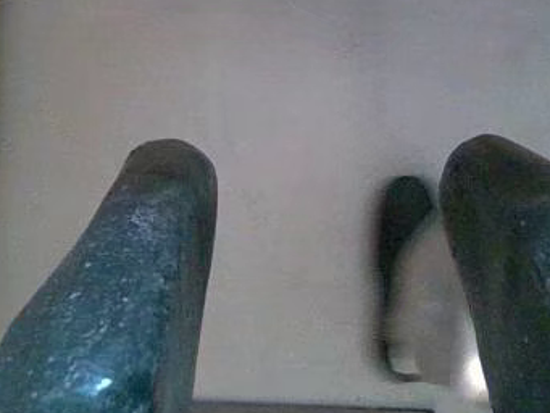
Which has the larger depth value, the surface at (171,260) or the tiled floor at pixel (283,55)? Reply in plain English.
Ranking the surface at (171,260) and the tiled floor at pixel (283,55) by depth, the farther comes out as the tiled floor at pixel (283,55).
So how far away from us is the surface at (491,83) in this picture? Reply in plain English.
Along the camera's viewing axis, the surface at (491,83) is 0.611 meters out.
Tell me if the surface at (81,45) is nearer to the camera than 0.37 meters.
No.
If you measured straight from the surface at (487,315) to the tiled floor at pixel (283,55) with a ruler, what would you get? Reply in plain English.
Measured point to point, the surface at (487,315) and the tiled floor at pixel (283,55) are 0.562 meters apart.
